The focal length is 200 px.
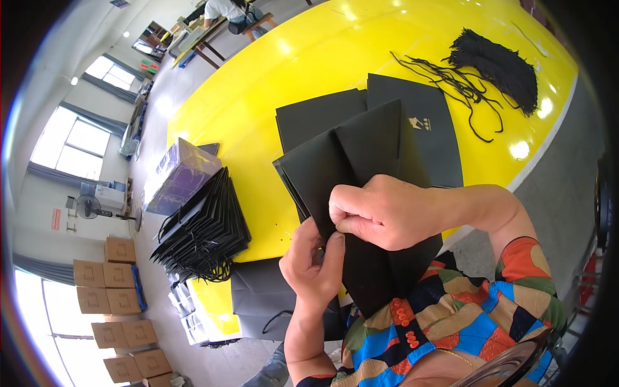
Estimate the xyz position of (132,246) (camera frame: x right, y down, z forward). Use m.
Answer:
(-3.153, 0.795, 2.414)

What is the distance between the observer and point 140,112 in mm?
3890

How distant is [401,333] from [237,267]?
1.487 feet

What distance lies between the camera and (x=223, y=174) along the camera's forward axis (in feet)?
1.641

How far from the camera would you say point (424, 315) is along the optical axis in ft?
0.696

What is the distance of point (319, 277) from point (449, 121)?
454 mm

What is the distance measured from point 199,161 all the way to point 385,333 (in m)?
0.601

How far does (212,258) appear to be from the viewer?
455mm

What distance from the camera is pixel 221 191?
17.72 inches

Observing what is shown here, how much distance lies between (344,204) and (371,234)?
0.132ft

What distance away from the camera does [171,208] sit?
1.799ft

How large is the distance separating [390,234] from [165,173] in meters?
0.589

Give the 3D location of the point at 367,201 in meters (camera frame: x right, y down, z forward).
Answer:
(0.047, 0.000, 0.156)

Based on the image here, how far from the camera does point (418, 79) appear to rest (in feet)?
1.339

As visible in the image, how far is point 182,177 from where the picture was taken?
1.571 feet

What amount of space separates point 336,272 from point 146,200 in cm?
62.2

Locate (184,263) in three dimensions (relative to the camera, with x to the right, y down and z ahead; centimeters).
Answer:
(-34.8, 17.0, 45.4)

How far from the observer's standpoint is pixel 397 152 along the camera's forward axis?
0.243 metres
